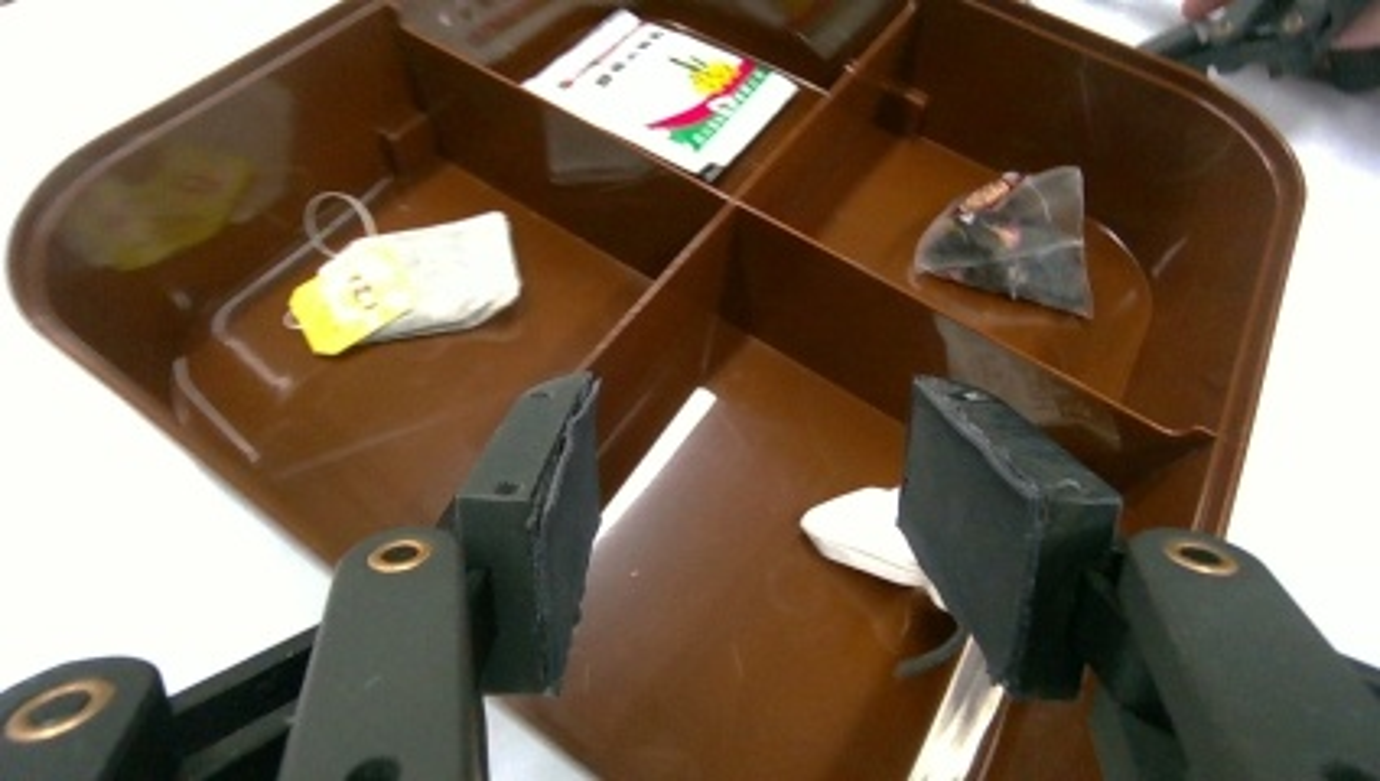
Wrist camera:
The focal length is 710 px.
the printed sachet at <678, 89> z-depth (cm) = 26.7
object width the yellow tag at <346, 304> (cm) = 3.3
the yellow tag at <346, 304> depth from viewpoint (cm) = 20.6
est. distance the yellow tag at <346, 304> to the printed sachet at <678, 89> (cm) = 14.5
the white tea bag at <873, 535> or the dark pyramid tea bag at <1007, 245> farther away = dark pyramid tea bag
